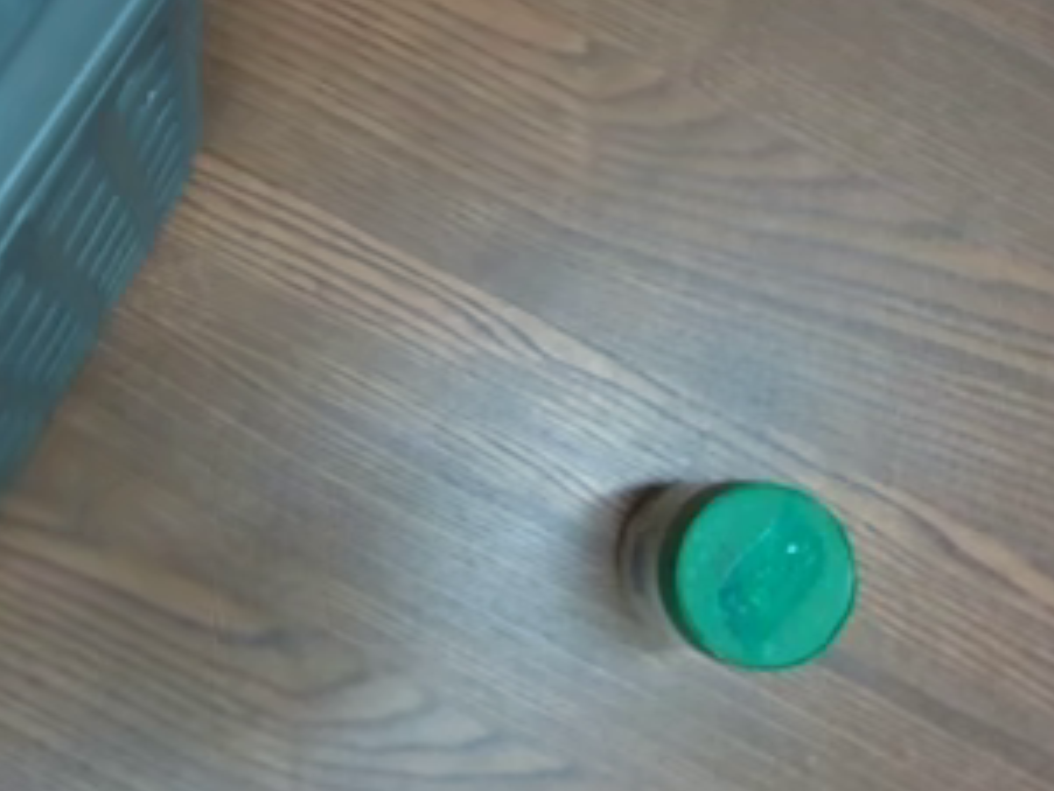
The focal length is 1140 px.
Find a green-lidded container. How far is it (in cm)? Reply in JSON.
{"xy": [733, 547], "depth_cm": 39.4}
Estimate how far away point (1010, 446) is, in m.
0.49
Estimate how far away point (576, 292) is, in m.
0.49
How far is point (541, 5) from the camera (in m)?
0.50
